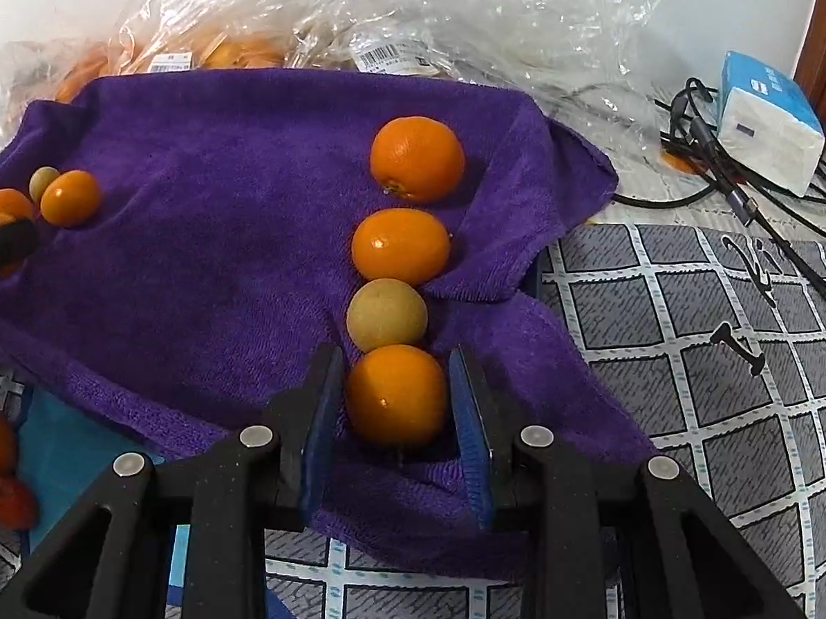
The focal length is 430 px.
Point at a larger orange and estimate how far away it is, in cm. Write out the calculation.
Location: (397, 243)
Edge pixels: (352, 239), (449, 252)
Apparent size = √((449 − 352)² + (252 − 239)²) = 98 px
Physical size ≈ 3.6 cm
Distance = focal length × physical size / apparent size = 430 × 3.6 / 98 = 15.8 cm
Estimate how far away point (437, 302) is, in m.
0.156
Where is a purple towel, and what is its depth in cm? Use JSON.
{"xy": [166, 315], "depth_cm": 15.8}
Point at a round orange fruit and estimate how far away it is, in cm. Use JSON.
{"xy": [397, 396], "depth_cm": 10.9}
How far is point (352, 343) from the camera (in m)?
0.147
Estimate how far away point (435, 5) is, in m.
0.260
